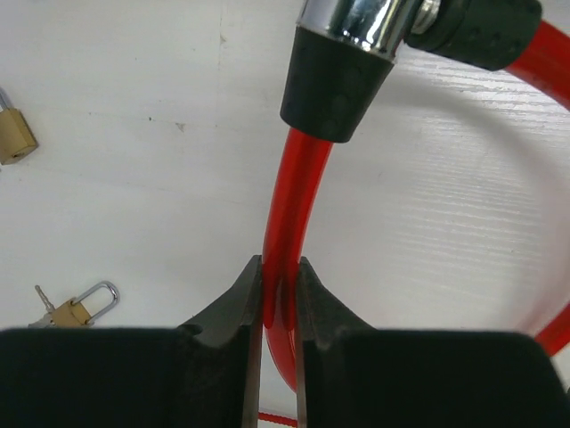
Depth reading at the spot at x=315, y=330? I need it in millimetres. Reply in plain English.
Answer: The distance from the camera to the spot at x=315, y=330 is 72 millimeters.
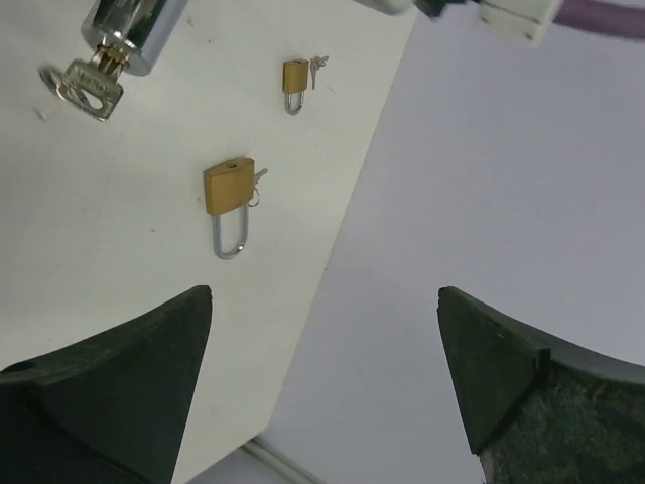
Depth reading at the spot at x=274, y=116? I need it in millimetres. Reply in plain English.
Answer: The distance from the camera to the spot at x=274, y=116 is 438 millimeters.
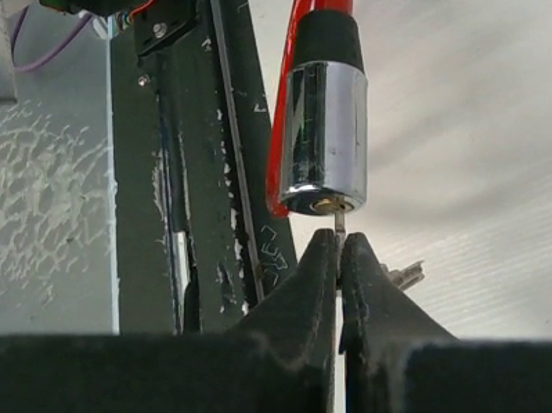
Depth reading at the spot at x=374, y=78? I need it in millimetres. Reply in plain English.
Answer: The distance from the camera to the spot at x=374, y=78 is 358 millimeters.
